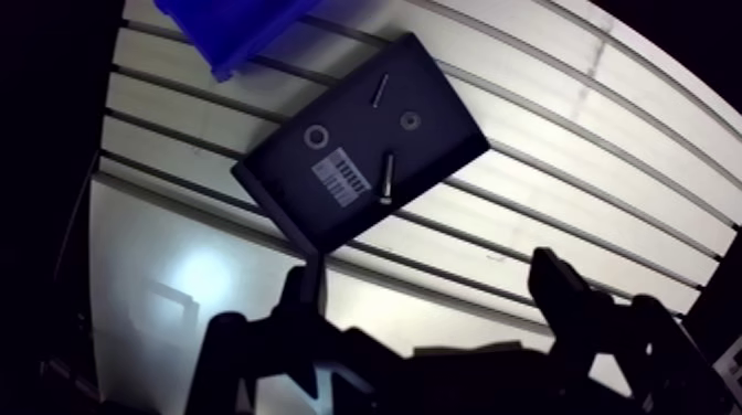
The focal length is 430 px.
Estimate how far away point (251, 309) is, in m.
0.47
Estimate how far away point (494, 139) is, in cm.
39.0
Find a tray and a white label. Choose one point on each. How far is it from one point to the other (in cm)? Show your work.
Tray: at (283, 182), depth ≈ 41.5 cm
White label: at (340, 177), depth ≈ 40.8 cm
Offset across the image ≈ 5.7 cm
Depth offset = 41.5 − 40.8 = 0.7 cm
Total distance = √(offset across the image² + depth offset²) = √(5.7² + 0.7²) = 5.7 cm
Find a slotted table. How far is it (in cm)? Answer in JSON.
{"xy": [573, 166], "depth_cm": 39.0}
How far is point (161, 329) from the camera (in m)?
0.50
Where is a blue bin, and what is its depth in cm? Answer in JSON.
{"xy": [226, 29], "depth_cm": 36.2}
